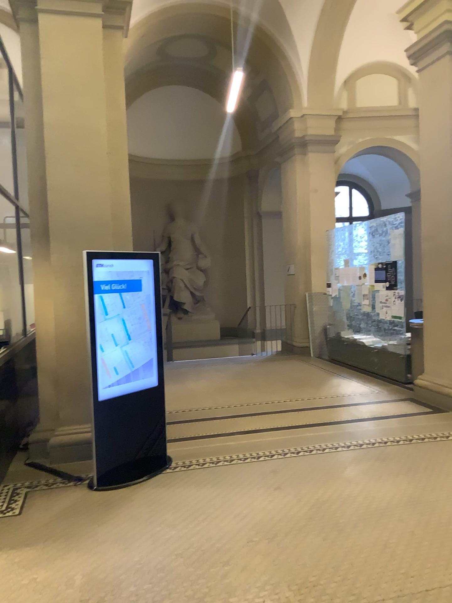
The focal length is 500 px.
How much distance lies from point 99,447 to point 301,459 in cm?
169

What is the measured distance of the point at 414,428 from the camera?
4.77m

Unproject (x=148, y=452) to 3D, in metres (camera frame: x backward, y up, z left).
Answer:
(-4.13, -1.30, 0.64)

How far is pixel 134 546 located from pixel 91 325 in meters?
1.62

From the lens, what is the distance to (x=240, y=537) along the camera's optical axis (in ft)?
9.82

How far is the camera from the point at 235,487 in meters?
3.70

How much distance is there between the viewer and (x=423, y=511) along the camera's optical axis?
323cm

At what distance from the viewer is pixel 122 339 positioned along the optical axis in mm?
4090

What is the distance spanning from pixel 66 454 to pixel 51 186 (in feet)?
7.74

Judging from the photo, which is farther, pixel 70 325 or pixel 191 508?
pixel 70 325

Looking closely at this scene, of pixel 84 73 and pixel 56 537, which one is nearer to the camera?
pixel 56 537

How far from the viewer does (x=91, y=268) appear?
12.6 feet

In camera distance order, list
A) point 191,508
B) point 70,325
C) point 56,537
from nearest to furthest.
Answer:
point 56,537, point 191,508, point 70,325

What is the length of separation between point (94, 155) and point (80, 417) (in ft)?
7.76

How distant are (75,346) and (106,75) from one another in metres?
2.46

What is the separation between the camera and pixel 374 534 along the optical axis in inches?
117

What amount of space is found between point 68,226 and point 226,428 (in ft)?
8.09

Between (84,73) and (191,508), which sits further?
(84,73)

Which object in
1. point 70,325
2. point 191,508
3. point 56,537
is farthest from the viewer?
point 70,325

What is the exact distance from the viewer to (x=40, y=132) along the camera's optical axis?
436 cm

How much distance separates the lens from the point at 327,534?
2.98 m

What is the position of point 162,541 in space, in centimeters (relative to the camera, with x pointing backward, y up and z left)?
(-297, -147, 37)

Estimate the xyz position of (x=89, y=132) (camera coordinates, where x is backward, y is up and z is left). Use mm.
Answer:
(-4469, 1462, 1216)
